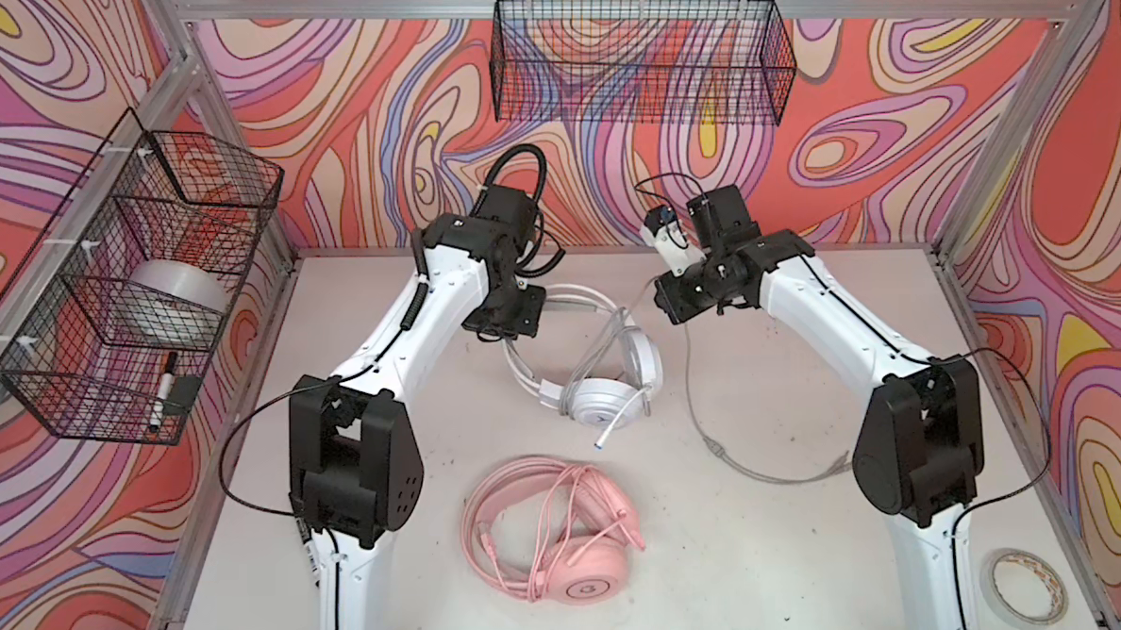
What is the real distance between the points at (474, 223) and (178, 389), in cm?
36.9
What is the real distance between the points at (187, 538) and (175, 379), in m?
0.322
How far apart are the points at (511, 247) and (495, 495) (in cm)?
35.1
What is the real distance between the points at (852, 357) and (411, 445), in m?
0.393
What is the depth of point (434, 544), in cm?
89.1
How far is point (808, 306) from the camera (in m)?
0.666
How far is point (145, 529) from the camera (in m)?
0.882
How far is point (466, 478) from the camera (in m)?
0.947
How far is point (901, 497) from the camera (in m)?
0.582
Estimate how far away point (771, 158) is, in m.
1.160
